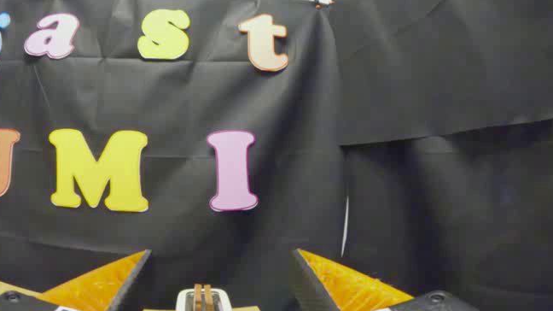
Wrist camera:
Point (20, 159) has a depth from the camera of 64.7 cm.
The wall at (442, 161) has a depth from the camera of 57.2 cm.
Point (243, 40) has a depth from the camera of 96.3 cm.
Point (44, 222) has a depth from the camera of 65.9 cm.
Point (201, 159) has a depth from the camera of 87.5 cm.
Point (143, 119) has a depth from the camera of 82.9 cm.
